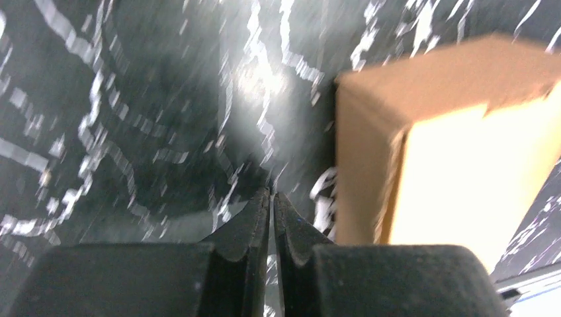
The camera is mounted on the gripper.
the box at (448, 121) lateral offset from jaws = 6cm to the right
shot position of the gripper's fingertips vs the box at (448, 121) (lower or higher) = lower
